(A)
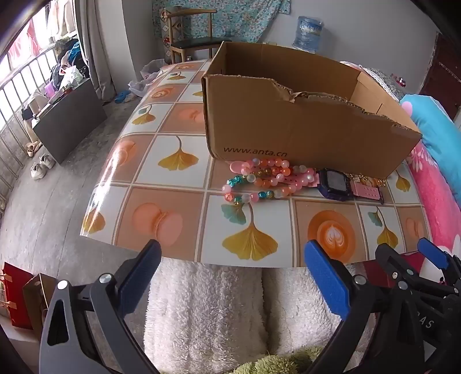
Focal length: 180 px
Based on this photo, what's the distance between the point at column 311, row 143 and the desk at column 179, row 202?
16.7cm
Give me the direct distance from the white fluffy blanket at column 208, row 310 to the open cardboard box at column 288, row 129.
20.8cm
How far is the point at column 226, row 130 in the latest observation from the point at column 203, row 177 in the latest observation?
6.3cm
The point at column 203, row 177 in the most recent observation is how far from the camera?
21.3cm
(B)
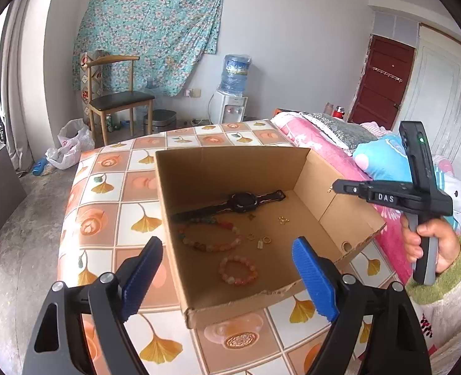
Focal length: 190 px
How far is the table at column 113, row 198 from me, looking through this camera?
31.4cm
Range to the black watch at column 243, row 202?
35.0cm
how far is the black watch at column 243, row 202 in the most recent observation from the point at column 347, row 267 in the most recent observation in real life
23.6cm
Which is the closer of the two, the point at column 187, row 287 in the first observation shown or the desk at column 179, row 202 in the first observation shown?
the point at column 187, row 287 in the first observation shown
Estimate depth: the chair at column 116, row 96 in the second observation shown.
105.6cm
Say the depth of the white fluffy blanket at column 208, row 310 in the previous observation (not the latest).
15.2cm
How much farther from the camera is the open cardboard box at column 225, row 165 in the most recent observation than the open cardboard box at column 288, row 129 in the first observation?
14.5cm
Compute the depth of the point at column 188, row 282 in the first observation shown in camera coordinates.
16.4cm
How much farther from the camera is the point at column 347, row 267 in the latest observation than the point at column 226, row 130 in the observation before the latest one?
9.9cm
